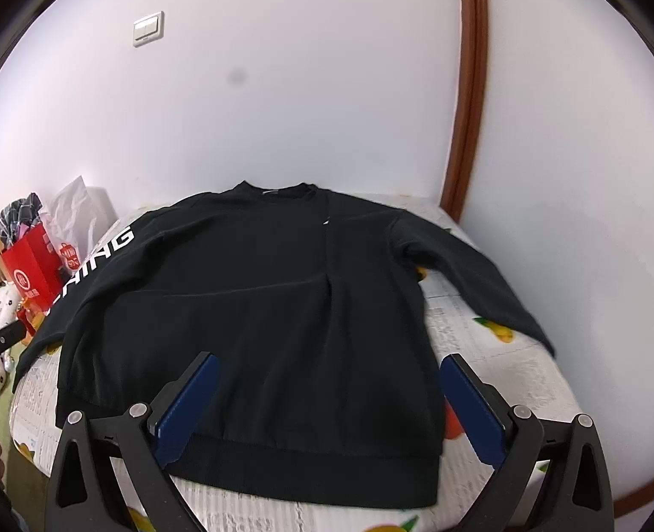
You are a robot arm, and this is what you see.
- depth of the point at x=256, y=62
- The depth is 0.453 metres.
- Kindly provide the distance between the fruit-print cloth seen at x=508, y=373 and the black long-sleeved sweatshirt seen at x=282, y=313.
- That's roughly 0.312 metres.
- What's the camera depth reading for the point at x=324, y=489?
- That's 0.171 metres.
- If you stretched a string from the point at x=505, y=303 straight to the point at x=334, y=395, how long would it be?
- About 0.321 metres apart.
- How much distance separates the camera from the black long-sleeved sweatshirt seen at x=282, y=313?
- About 0.323 metres.
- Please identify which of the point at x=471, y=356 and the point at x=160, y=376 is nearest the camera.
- Looks like the point at x=160, y=376.
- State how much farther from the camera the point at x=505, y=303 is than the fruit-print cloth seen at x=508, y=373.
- 0.097 metres, approximately.
